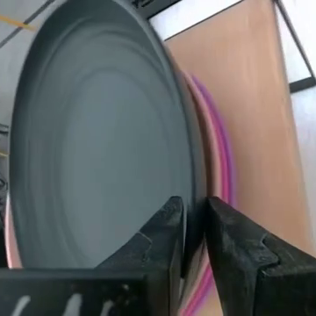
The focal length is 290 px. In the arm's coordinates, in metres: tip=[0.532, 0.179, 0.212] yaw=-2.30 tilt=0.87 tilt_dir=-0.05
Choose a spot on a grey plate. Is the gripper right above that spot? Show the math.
Grey plate: pixel (92, 132)
Going straight down, the gripper lands at: (314, 228)
Offset right in the picture: about -0.081 m
Offset up in the picture: about 0.055 m
Picture right, in the arm's axes = (cos(yaw), sin(yaw)) = (cos(-2.30), sin(-2.30)) = (-0.666, -0.746)
Picture up, in the arm's axes = (-sin(yaw), cos(yaw)) = (0.746, -0.666)
Move = offset right * picture right + offset up * picture up = -0.081 * (-0.666, -0.746) + 0.055 * (0.746, -0.666) = (0.095, 0.024) m
Target = tip + move = (0.532, 0.179) + (0.095, 0.024) = (0.627, 0.203) m
Length of the move = sqrt(0.095^2 + 0.024^2) = 0.098 m
Lined up (within 0.02 m)? 0.098 >= 0.02, so no
